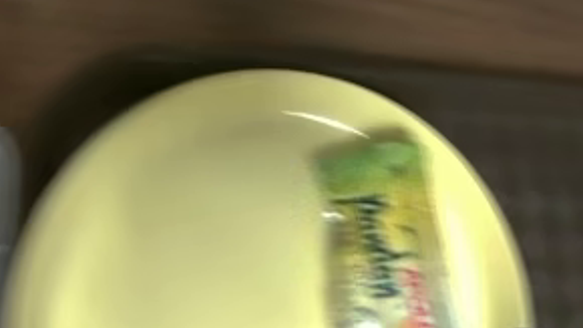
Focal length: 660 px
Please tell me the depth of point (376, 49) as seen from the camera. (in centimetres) 29.0 centimetres.
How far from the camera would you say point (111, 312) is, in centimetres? 23.1 centimetres.
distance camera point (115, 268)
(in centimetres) 23.4 centimetres.
